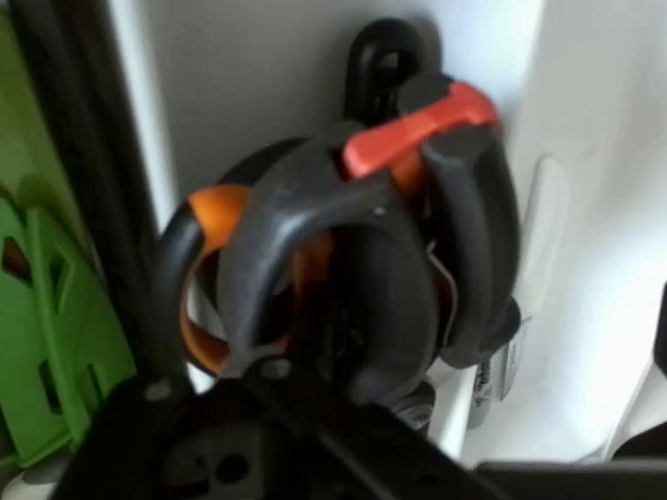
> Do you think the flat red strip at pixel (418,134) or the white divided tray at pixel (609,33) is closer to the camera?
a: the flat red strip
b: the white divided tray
a
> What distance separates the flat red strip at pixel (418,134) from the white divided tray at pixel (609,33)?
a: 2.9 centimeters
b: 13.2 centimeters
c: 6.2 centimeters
b
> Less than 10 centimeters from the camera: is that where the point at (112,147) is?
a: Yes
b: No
b
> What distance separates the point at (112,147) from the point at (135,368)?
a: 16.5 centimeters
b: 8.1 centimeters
b
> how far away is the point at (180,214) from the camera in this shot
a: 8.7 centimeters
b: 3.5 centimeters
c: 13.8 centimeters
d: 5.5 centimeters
c
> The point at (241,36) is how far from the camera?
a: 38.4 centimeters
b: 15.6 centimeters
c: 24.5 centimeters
b
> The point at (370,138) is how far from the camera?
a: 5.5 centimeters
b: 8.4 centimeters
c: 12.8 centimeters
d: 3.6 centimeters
c
